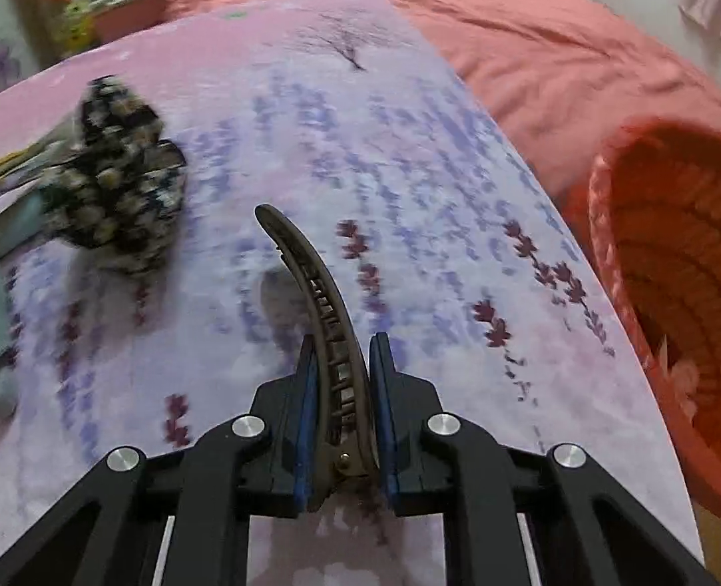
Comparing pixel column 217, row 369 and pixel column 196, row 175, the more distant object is pixel column 196, row 175.
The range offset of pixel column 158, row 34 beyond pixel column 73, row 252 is 5.1 inches.
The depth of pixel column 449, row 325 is 5.6 inches.
